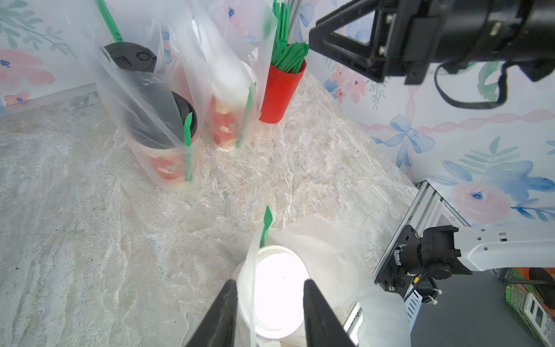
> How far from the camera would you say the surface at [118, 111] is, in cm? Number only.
22.4
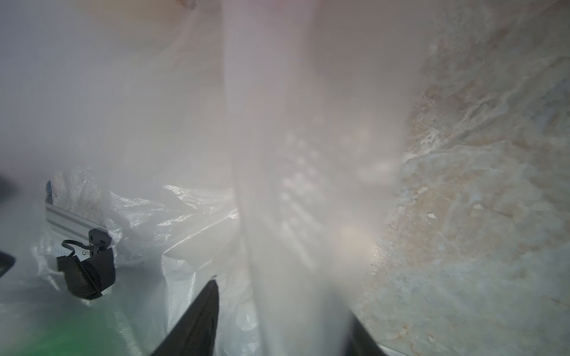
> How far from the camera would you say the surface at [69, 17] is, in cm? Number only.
35.8
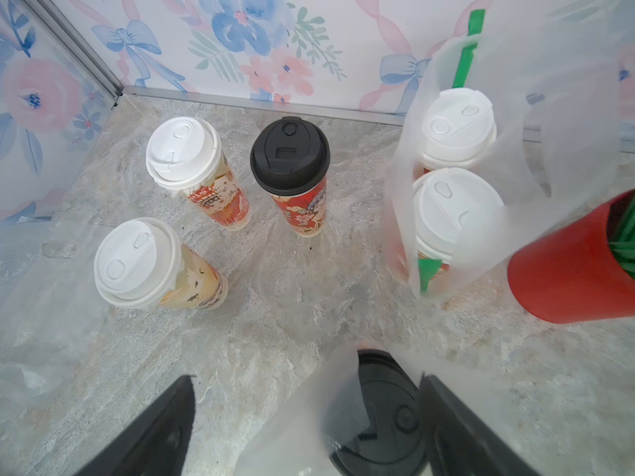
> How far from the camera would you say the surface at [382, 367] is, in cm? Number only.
22.2
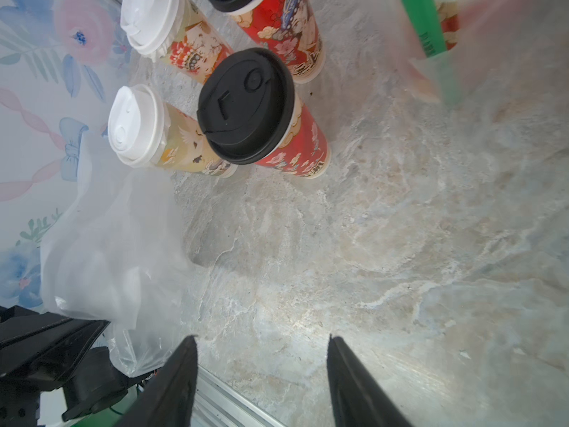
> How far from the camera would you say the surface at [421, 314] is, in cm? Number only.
28.5
